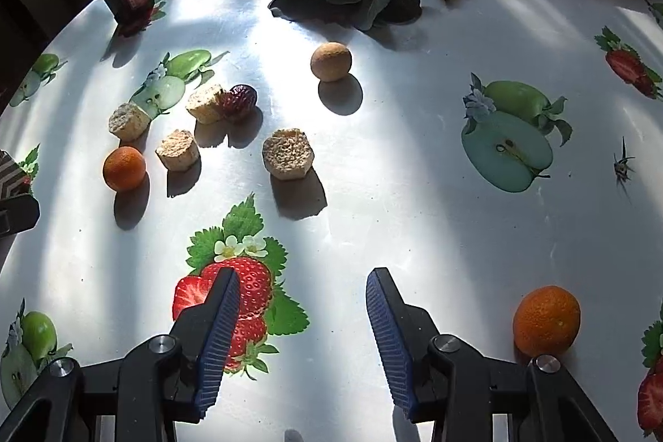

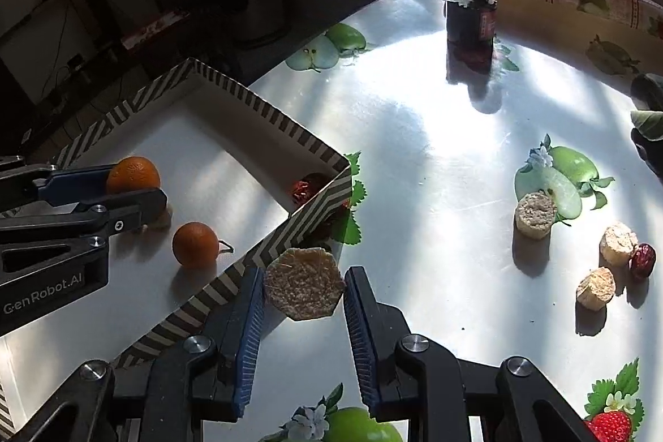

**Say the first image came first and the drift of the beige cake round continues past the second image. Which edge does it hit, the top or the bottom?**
the bottom

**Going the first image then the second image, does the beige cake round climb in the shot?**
no

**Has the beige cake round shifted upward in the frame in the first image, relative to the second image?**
yes

